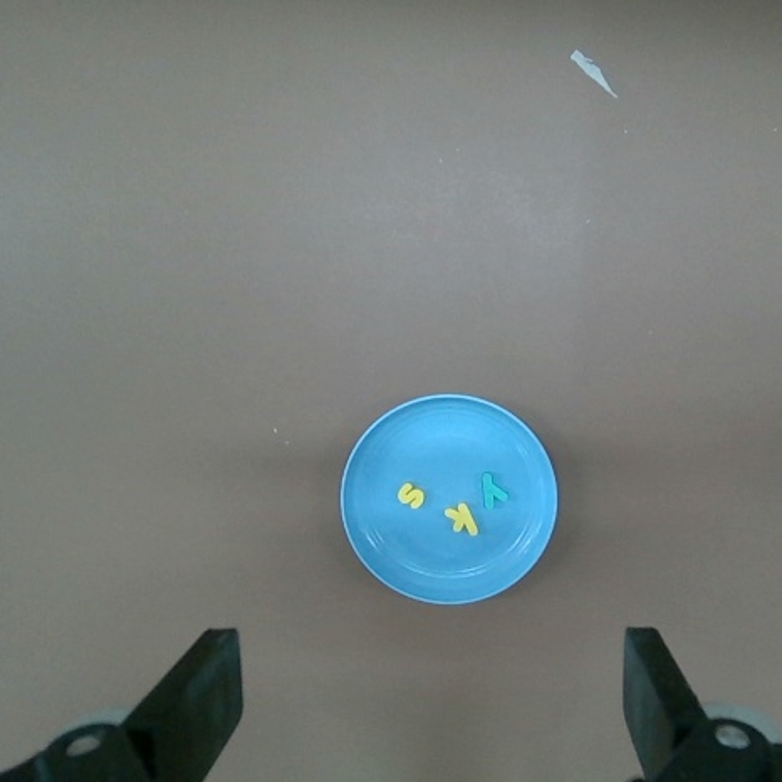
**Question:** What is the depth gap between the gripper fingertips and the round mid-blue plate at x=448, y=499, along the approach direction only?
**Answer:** Approx. 44 centimetres.

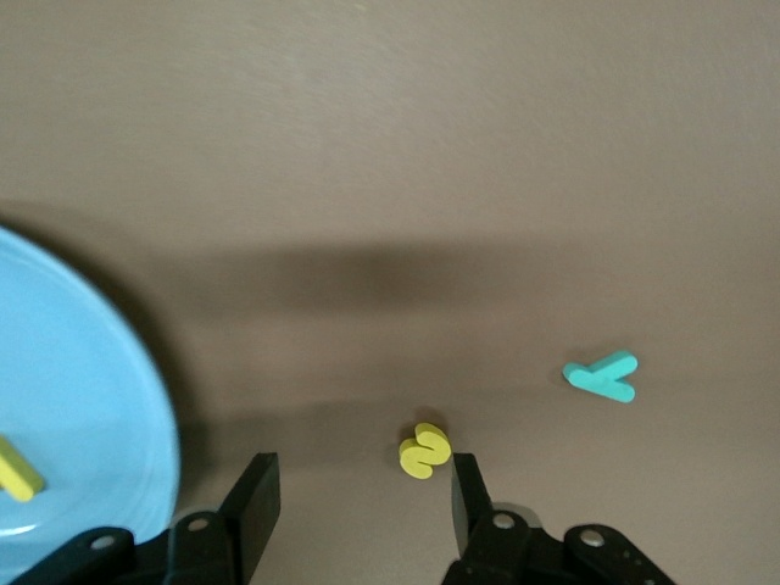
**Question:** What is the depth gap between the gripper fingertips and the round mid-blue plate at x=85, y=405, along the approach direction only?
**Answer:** Approx. 4 centimetres.

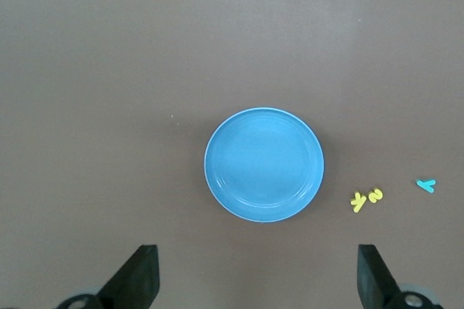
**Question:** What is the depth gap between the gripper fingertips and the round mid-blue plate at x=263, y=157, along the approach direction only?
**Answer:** Approx. 41 centimetres.

